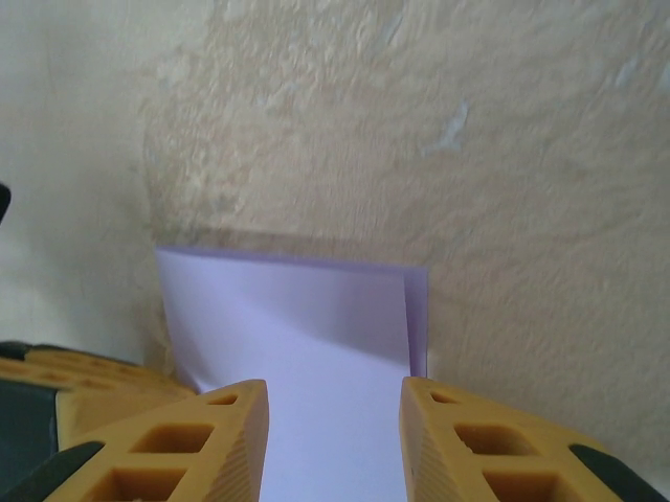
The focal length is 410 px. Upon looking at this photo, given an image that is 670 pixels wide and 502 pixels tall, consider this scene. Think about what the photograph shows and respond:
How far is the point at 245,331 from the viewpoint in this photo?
12.3 cm

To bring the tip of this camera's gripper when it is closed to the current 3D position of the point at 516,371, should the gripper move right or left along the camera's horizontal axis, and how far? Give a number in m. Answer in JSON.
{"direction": "right", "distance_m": 0.039}

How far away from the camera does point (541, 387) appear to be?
8.5 cm

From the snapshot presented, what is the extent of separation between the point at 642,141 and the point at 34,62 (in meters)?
0.222

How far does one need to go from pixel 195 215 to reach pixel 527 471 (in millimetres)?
116

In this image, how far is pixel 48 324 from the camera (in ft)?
0.712

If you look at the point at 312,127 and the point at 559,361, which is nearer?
the point at 559,361

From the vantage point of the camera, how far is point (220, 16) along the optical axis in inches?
4.58

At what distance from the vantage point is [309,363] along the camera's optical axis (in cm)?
11.5

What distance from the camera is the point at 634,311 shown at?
0.074 metres

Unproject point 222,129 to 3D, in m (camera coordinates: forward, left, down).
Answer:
(0.123, 0.033, -0.036)

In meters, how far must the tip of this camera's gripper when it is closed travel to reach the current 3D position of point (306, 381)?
0.026

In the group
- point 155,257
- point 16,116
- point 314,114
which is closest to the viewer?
point 314,114

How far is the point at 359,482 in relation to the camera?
0.116 m

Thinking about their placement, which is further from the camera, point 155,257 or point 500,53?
point 155,257

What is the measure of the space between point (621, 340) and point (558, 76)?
5.0 centimetres

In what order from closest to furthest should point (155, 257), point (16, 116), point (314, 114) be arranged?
point (314, 114)
point (155, 257)
point (16, 116)

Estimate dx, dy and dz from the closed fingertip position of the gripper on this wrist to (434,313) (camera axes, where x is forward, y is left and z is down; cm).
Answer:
(0.2, -2.3, -1.9)

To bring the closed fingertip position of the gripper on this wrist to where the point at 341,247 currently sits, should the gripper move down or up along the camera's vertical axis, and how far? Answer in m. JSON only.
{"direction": "up", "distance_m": 0.034}

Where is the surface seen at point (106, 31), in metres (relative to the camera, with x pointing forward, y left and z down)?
(0.147, 0.081, -0.078)

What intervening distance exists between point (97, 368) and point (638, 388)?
0.161 meters

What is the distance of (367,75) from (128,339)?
147 millimetres

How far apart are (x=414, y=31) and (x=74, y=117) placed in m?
0.148

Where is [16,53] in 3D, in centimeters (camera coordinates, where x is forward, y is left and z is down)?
(18.6, 14.4, -8.9)

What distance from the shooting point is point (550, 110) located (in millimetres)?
76

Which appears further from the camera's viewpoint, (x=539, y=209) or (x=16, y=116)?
(x=16, y=116)

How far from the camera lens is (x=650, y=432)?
7.6 cm
